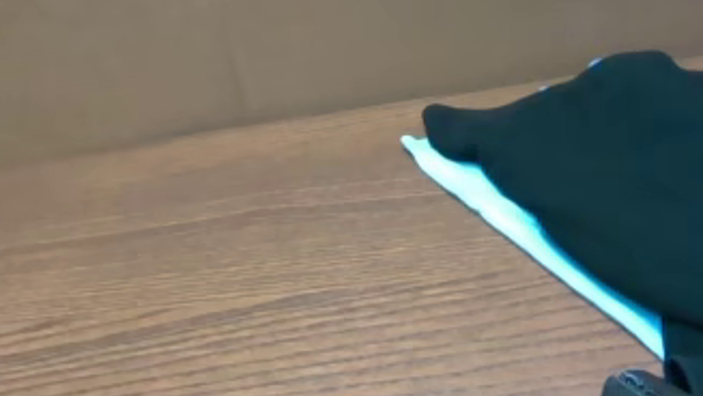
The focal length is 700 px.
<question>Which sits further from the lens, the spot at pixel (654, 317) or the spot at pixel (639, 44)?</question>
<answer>The spot at pixel (639, 44).</answer>
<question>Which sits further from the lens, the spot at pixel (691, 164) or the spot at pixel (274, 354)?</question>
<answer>The spot at pixel (691, 164).</answer>
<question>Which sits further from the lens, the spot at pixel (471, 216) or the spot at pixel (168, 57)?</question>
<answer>The spot at pixel (168, 57).</answer>
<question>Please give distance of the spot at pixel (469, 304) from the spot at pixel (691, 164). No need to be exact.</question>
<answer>About 164mm.</answer>
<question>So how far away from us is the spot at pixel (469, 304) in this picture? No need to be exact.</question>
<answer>About 389mm.</answer>
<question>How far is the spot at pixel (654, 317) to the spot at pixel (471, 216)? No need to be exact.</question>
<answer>About 132mm.</answer>
